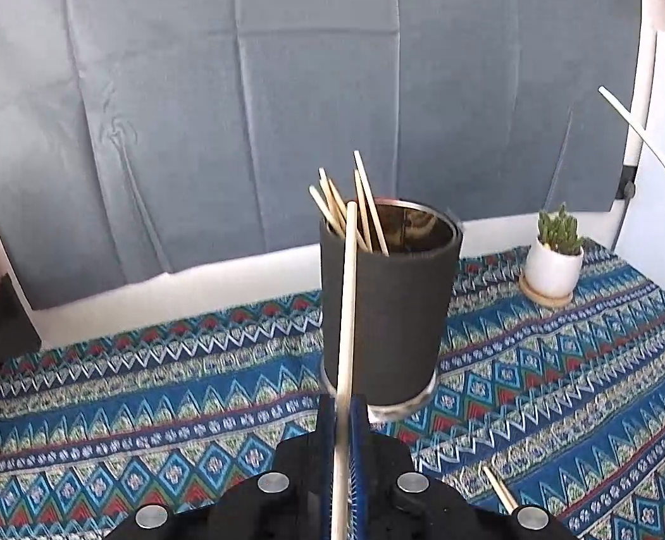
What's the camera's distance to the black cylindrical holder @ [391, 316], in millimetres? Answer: Looks like 275 millimetres.
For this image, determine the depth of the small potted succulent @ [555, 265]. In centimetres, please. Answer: I'd estimate 44.0 centimetres.
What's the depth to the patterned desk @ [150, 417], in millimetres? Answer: 326 millimetres from the camera.
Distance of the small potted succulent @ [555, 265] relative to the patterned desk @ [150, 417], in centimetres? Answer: approx 49.6 centimetres
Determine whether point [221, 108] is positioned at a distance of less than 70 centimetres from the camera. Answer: yes
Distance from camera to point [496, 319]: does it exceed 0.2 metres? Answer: yes
